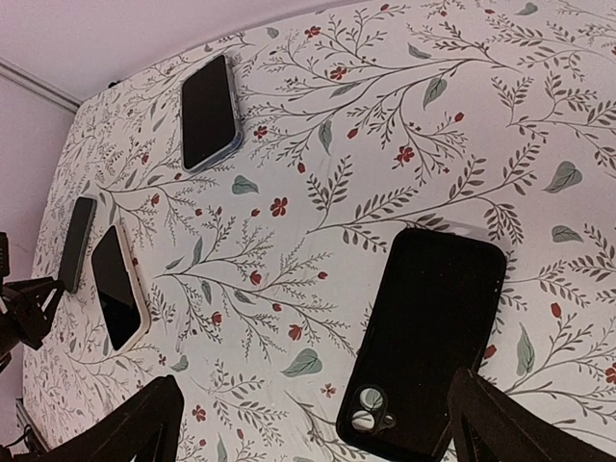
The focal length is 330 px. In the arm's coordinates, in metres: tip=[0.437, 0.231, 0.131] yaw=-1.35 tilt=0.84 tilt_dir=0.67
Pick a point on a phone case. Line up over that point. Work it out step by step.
Phone case: pixel (146, 320)
Where the gripper would land: (393, 357)
Gap right in the image ≈ -0.245 m
Gap up in the image ≈ 0.024 m
Image right, in the arm's axes = (cos(yaw), sin(yaw)) = (cos(-1.35), sin(-1.35)) = (0.219, -0.976)
Image up, in the arm's axes = (-sin(yaw), cos(yaw)) = (0.976, 0.219)
Move = gap right · image right + gap up · image up = -0.245 · (0.219, -0.976) + 0.024 · (0.976, 0.219) = (-0.030, 0.244) m
Target = tip + move = (0.437, 0.231) + (-0.030, 0.244) = (0.407, 0.475) m
Distance to move = √((-0.030)² + 0.244²) = 0.246 m
Lined up before the move (within 0.02 m)? 0.246 ≥ 0.02, so no
